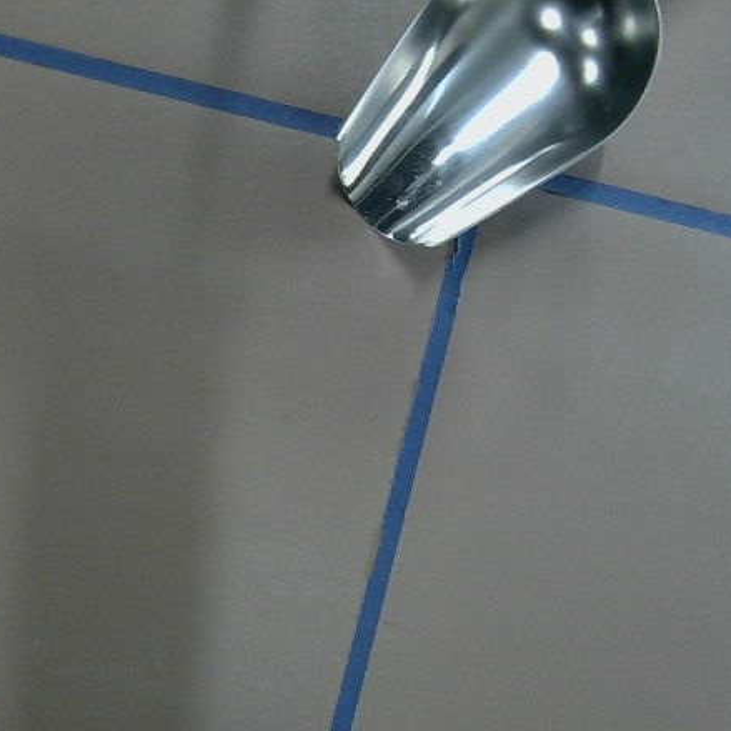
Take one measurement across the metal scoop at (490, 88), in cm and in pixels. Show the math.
Physical size ~ 9.4 cm
Edges: (408, 29), (584, 155)
Size in the image = sqrt((584 - 408)**2 + (155 - 29)**2) = 216 px
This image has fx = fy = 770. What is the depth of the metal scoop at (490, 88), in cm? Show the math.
Depth = focal length * physical size / size in the image = 770 * 9.4 / 216 = 33.5 cm
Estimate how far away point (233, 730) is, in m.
0.381
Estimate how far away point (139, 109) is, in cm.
36.0
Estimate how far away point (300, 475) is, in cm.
37.4
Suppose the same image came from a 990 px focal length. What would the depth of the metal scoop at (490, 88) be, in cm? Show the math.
Depth = focal length * physical size / size in the image = 990 * 9.4 / 216 = 43.1 cm
